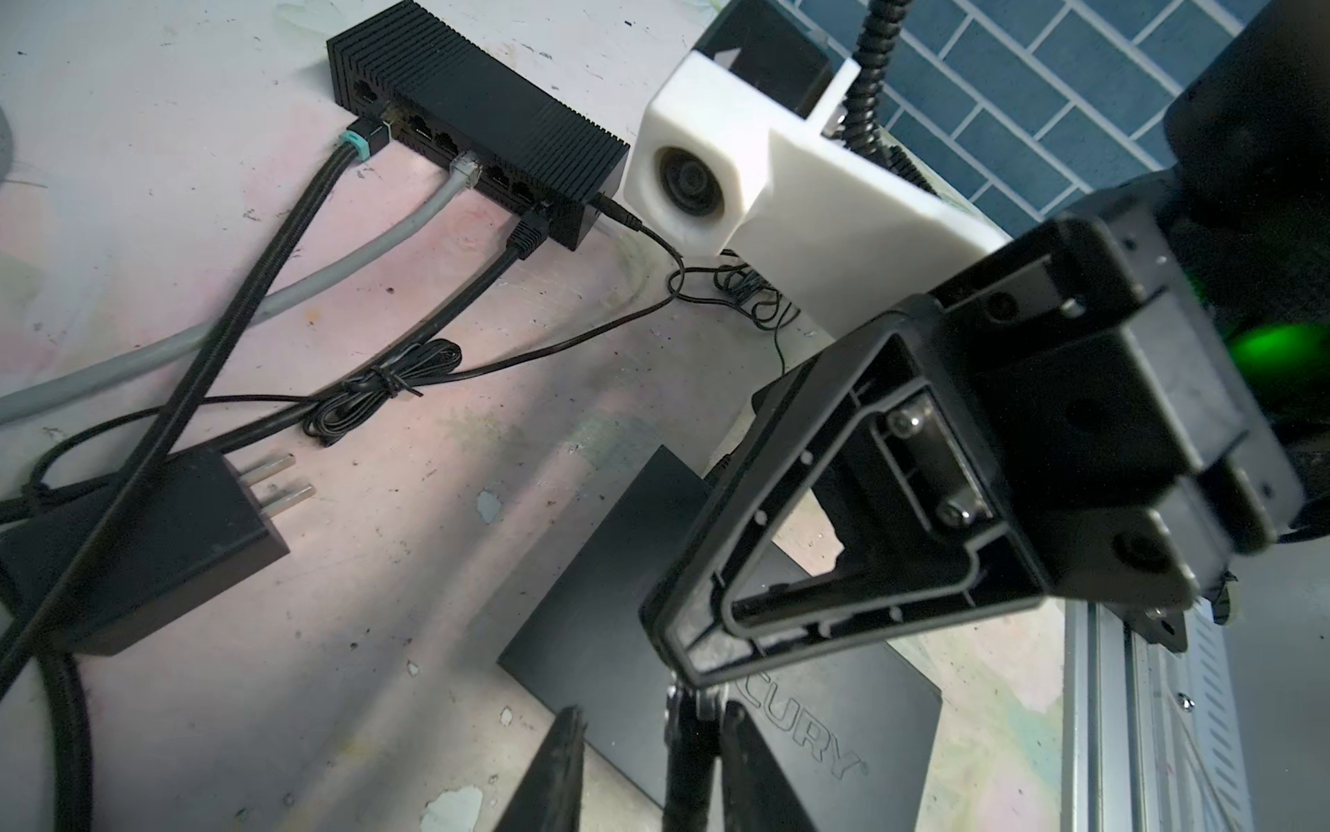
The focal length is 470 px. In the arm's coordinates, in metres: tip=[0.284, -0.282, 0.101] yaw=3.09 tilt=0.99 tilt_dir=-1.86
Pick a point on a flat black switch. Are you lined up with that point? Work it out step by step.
Flat black switch: pixel (598, 626)
Where the gripper would land, going straight down: (644, 720)
Offset right in the image ~ 0.008 m, ignoring height (the point only appears left of the landing spot because of the viewpoint)
Offset up in the image ~ 0.027 m
Image right, in the arm's axes = (cos(yaw), sin(yaw)) = (cos(3.09), sin(3.09)) = (-0.999, 0.052)
Image up, in the arm's axes = (-sin(yaw), cos(yaw)) = (-0.052, -0.999)
Move = offset right * image right + offset up * image up = 0.008 * (-0.999, 0.052) + 0.027 * (-0.052, -0.999) = (-0.009, -0.027) m
New position = tip + move = (0.284, -0.282) + (-0.009, -0.027) = (0.275, -0.309) m
Distance to move = sqrt((-0.009)**2 + (-0.027)**2) = 0.028 m
Lined up (within 0.02 m)? 0.028 >= 0.02, so no
